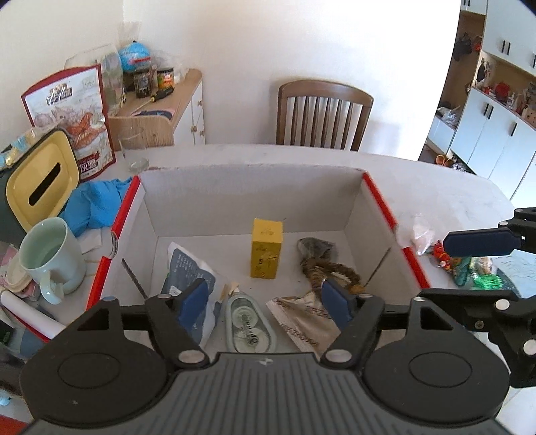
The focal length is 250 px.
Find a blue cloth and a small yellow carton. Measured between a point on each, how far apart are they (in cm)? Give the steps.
Blue cloth: pixel (97, 204), depth: about 32.0 cm
Small yellow carton: pixel (266, 248), depth: about 25.6 cm
Offset across the image: about 26.2 cm
Depth offset = 32.0 - 25.6 = 6.4 cm
Straight-line distance = sqrt(offset across the image^2 + depth offset^2) = sqrt(26.2^2 + 6.4^2) = 27.0 cm
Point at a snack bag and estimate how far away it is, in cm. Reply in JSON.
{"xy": [74, 117], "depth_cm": 32.9}
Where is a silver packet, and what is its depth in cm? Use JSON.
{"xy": [305, 321], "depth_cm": 23.9}
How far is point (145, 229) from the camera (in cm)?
27.9
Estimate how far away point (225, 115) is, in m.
1.08
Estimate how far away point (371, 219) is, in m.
0.28
